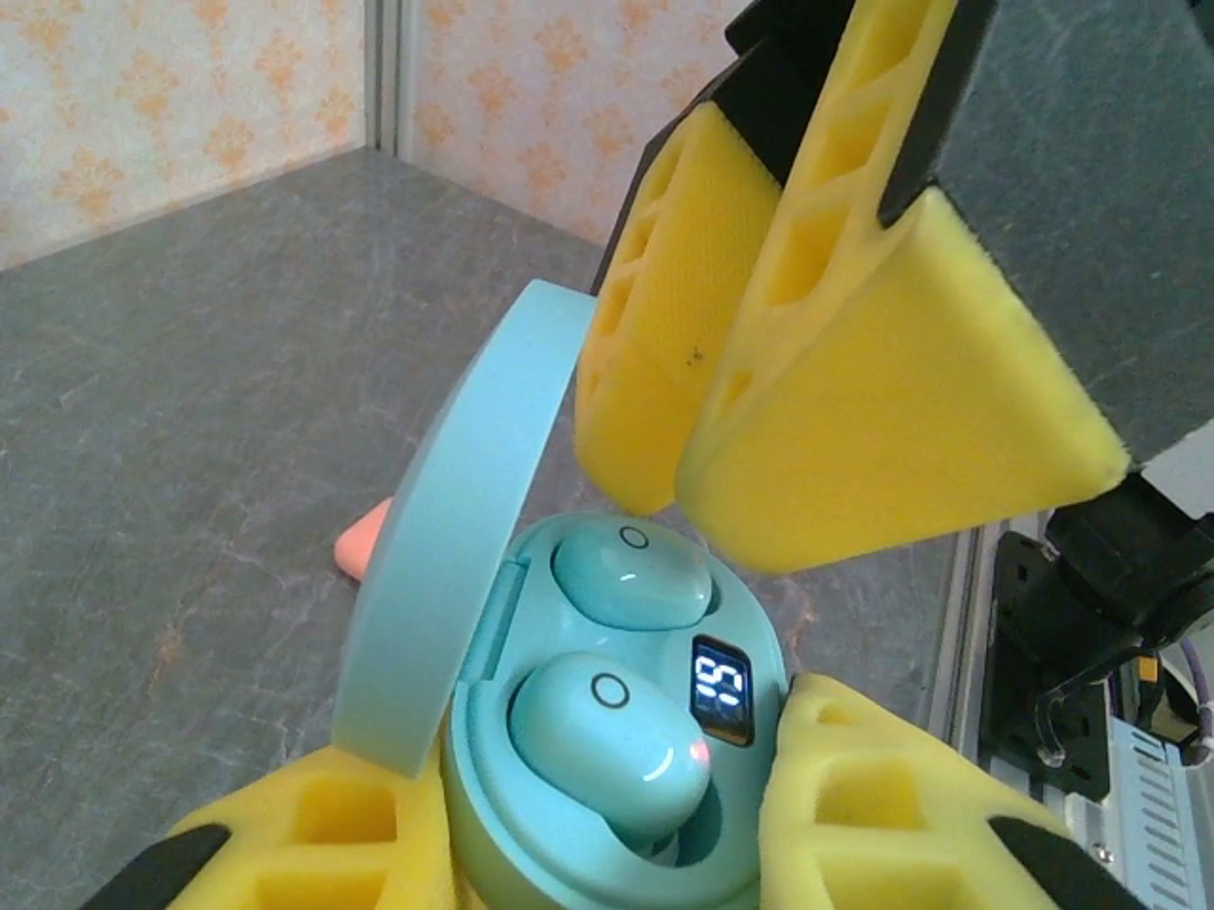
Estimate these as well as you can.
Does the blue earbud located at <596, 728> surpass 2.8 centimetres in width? no
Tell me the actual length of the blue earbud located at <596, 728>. 2.1 centimetres
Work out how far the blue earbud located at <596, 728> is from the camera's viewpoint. 7.1 centimetres
